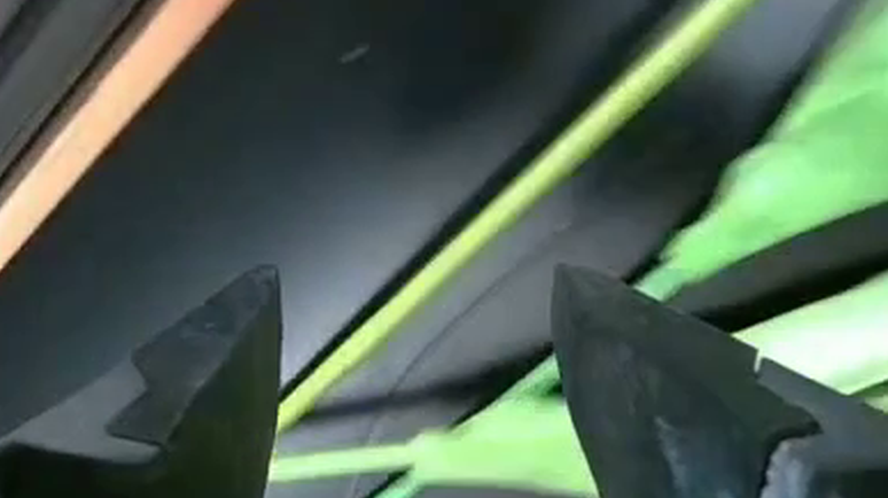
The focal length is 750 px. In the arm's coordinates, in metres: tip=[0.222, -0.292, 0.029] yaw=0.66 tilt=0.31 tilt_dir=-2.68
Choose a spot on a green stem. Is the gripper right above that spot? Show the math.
Green stem: pixel (538, 191)
Spot straight below the gripper: (471, 225)
Error right in the image ≈ 0.012 m
Error up in the image ≈ 0.007 m
Image right, in the arm's axes = (cos(yaw), sin(yaw)) = (cos(0.66), sin(0.66)) = (0.790, 0.613)
Image up, in the arm's axes = (-sin(yaw), cos(yaw)) = (-0.613, 0.790)
Move = error right · image right + error up · image up = 0.012 · (0.790, 0.613) + 0.007 · (-0.613, 0.790) = (0.005, 0.013) m
New position = tip + move = (0.222, -0.292) + (0.005, 0.013) = (0.227, -0.279) m
Length of the move = √(0.005² + 0.013²) = 0.014 m
Lined up (within 0.02 m)? 0.014 < 0.02, so yes
